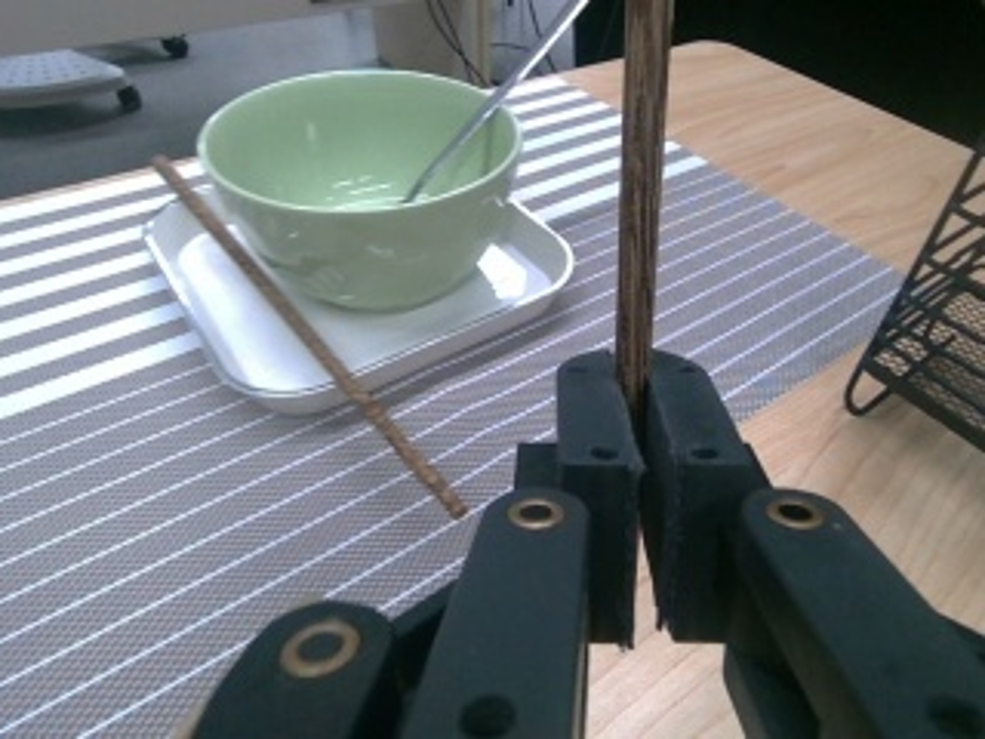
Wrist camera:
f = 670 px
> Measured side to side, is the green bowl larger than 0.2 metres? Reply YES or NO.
NO
